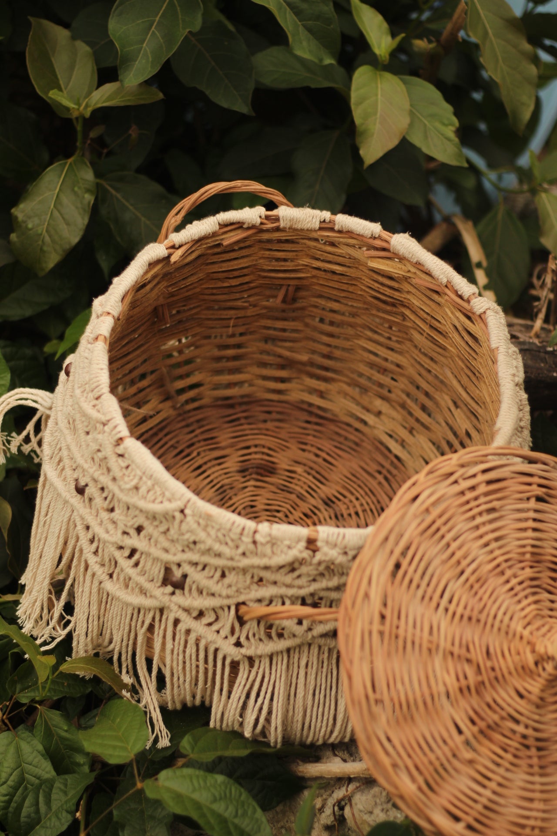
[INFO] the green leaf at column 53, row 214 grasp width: 57mm
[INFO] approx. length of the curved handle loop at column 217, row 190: 86mm
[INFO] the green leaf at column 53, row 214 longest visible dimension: 97mm
